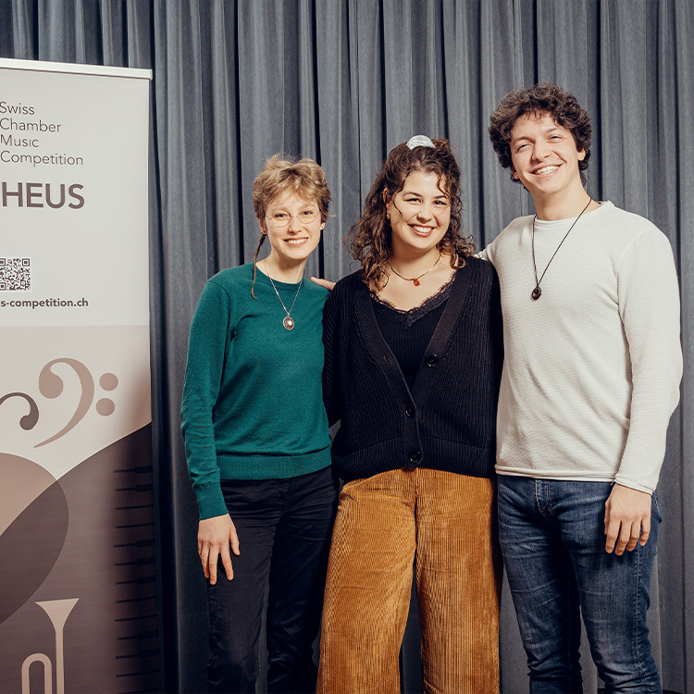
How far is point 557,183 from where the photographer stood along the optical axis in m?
1.39

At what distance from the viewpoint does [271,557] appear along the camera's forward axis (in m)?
1.58

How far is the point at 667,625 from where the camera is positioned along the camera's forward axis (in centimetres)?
238

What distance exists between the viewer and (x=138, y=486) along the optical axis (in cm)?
179

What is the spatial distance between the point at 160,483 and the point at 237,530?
875 mm

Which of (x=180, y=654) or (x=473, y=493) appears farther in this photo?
(x=180, y=654)

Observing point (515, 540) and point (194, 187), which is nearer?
point (515, 540)

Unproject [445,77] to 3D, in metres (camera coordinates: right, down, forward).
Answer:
(0.37, -1.01, 2.30)

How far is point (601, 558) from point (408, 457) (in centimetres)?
46

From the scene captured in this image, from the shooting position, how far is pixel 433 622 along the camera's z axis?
140 centimetres

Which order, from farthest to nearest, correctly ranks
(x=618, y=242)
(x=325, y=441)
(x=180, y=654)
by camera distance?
(x=180, y=654), (x=325, y=441), (x=618, y=242)

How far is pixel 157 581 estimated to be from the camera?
2.23 metres

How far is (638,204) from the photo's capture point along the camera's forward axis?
7.64 feet

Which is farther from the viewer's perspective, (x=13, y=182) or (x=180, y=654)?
(x=180, y=654)

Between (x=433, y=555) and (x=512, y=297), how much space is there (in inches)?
24.2

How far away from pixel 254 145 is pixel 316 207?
0.80 m

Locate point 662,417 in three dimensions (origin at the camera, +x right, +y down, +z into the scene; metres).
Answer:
(0.64, 0.14, 1.25)

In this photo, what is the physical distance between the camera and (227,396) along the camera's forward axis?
1.50m

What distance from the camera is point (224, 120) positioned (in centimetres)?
221

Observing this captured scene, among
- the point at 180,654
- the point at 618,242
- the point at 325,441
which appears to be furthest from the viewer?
the point at 180,654

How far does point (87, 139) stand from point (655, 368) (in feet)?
5.08

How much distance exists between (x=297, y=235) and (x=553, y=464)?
796 mm

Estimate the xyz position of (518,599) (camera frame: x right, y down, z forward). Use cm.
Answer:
(40, 58, 143)
